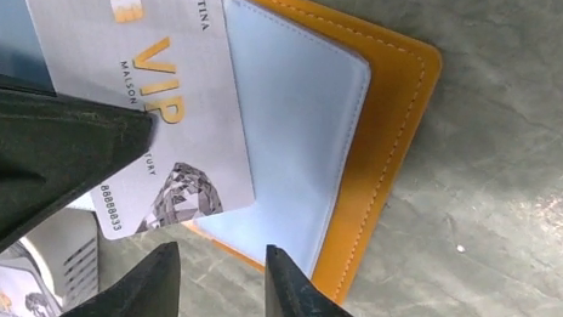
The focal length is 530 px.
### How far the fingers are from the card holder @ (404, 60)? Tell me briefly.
Around 2.9in, I'd say.

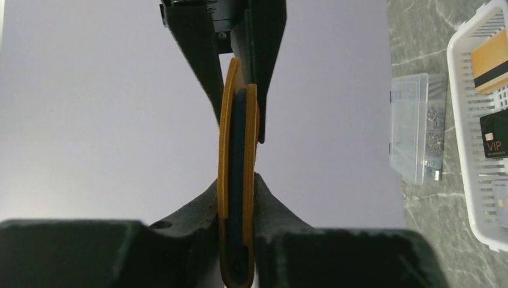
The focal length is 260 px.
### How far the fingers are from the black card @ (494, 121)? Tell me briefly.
Around 13.8in, I'd say.

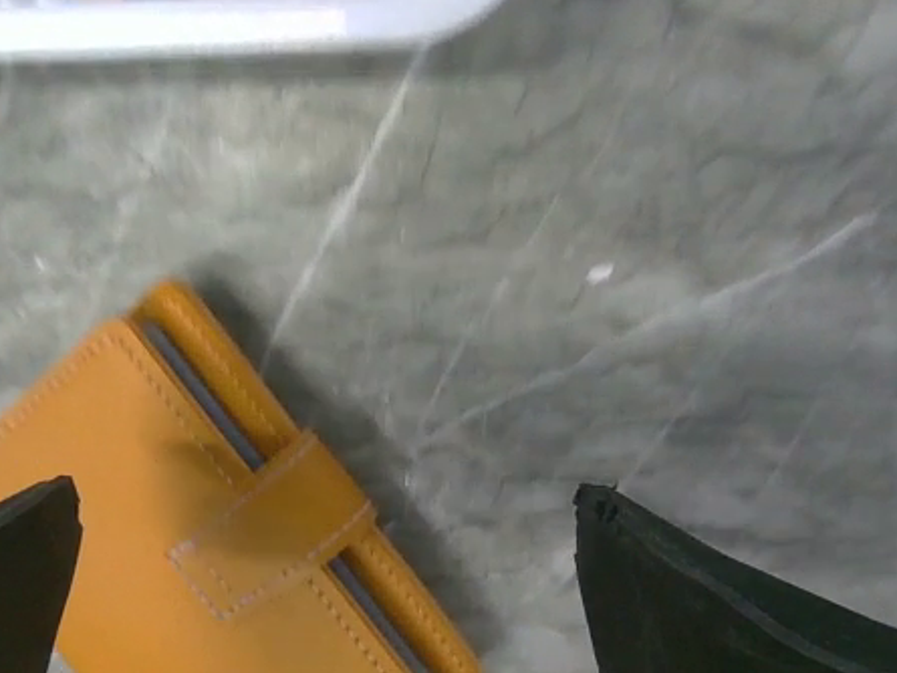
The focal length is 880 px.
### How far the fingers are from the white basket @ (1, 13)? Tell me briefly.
Around 3.6in, I'd say.

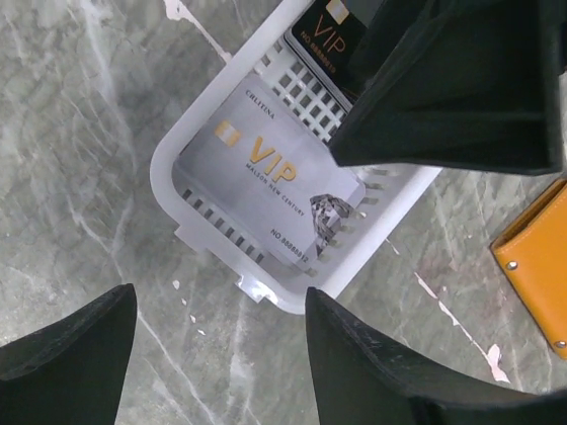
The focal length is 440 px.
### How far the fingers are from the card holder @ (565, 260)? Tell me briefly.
Around 10.0in, I'd say.

